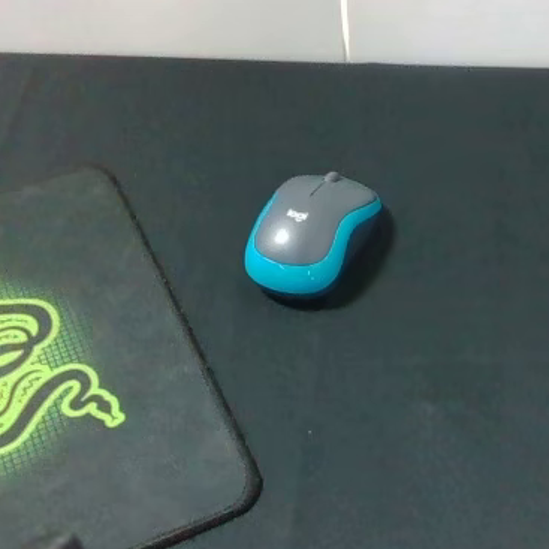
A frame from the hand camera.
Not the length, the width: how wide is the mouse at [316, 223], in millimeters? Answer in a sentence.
In reality, the mouse at [316, 223] is 56 mm wide.
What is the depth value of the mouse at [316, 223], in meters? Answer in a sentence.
The mouse at [316, 223] lies at roughly 0.488 m from the camera.
